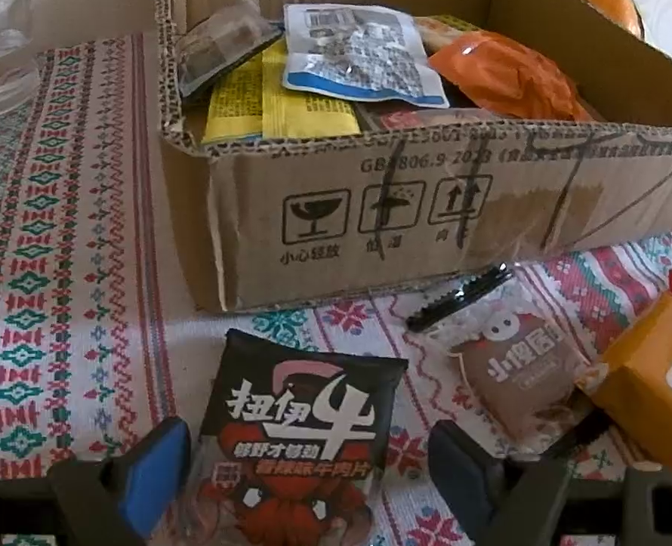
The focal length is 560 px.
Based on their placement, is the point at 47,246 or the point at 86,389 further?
the point at 47,246

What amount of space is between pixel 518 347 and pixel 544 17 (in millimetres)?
266

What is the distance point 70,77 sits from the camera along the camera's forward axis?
321 millimetres

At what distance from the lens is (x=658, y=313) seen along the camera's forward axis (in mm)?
179

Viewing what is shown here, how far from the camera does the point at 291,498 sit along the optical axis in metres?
0.14

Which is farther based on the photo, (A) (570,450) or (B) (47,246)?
(B) (47,246)

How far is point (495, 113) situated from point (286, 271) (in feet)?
0.48

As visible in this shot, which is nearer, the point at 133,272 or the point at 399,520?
the point at 399,520

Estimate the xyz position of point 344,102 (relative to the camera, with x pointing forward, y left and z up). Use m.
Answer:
(0.246, -0.004, 0.077)

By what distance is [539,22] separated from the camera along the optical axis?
348mm

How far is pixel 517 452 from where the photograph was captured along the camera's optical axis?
0.17 meters

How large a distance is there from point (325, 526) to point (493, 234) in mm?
119

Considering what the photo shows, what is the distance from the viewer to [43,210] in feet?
0.75

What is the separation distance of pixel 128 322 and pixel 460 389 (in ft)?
0.38

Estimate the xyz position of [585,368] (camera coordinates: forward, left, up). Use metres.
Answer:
(0.188, -0.091, -0.034)

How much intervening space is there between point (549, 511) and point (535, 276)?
157 millimetres

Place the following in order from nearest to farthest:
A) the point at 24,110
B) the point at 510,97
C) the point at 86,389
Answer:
the point at 86,389, the point at 510,97, the point at 24,110

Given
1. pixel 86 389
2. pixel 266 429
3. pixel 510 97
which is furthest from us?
pixel 510 97

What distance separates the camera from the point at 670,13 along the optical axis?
474 millimetres

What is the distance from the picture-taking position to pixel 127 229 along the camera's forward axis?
22.3 cm

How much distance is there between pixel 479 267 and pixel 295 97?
109mm

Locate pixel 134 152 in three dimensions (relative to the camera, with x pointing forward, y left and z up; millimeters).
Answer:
(262, 99, 60)

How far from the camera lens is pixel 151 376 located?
6.88 inches
